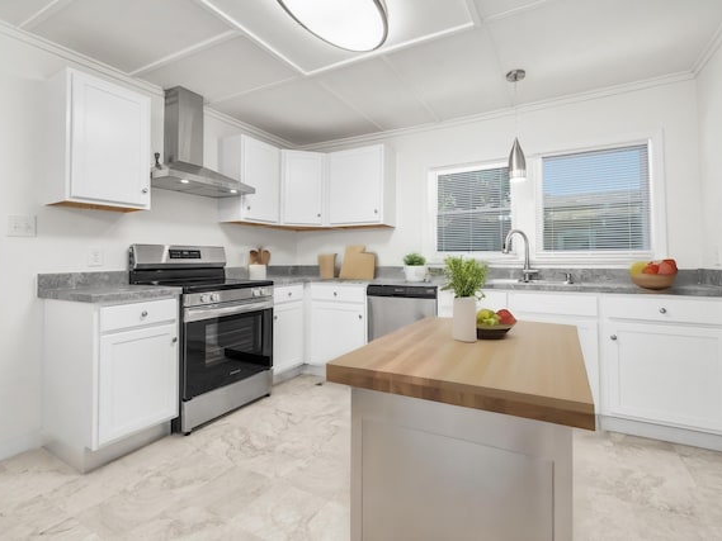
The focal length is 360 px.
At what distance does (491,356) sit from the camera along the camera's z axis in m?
1.14

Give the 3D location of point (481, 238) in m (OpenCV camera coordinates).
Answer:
(1.21, -0.32, 3.58)

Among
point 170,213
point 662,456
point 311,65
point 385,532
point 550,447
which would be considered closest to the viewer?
point 550,447

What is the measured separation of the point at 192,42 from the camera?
2.39 metres

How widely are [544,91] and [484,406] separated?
10.2 ft

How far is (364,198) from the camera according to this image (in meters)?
3.81

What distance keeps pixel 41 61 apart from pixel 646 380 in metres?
4.47

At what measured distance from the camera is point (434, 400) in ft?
3.04

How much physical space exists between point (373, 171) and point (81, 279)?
8.62 ft

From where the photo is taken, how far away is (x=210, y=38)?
2.34 metres

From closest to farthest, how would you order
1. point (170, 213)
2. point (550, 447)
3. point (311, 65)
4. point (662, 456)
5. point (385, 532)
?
1. point (550, 447)
2. point (385, 532)
3. point (662, 456)
4. point (311, 65)
5. point (170, 213)

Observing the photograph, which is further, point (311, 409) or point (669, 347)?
point (311, 409)

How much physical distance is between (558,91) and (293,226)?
2.78 m

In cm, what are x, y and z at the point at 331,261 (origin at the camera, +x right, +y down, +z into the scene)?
(-33, -10, 419)

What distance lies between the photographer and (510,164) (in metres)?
2.49

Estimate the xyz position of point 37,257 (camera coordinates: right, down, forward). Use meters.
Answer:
(-2.05, -0.08, 2.37)

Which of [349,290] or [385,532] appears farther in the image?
[349,290]

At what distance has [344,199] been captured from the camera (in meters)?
3.91

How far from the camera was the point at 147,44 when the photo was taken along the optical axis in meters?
2.42

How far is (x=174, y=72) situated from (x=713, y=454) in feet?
14.7

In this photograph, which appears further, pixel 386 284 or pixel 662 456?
pixel 386 284

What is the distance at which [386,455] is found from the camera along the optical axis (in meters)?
1.10

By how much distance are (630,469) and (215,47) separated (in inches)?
143
